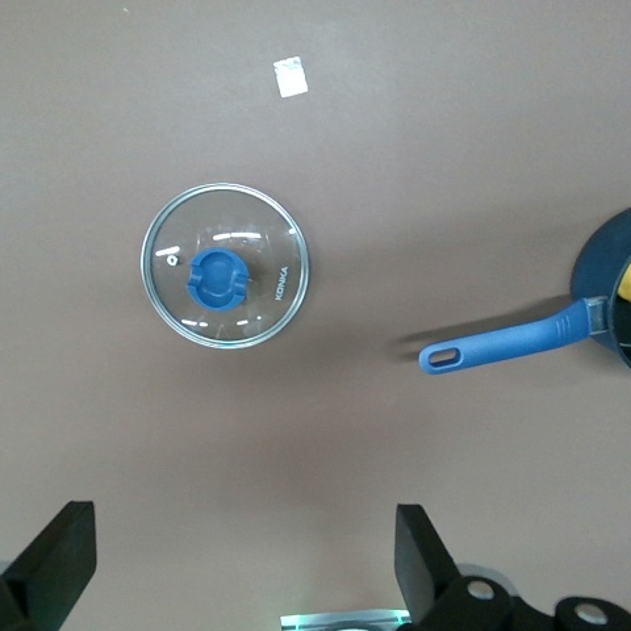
Is the lid at a distance of less than 24 inches from the tips of the gripper fingers? Reply YES or NO.
Answer: YES
Could you estimate how far the small pale scrap is from the fingertips of the gripper?
Answer: The small pale scrap is located 16.7 inches from the end effector's fingertips.
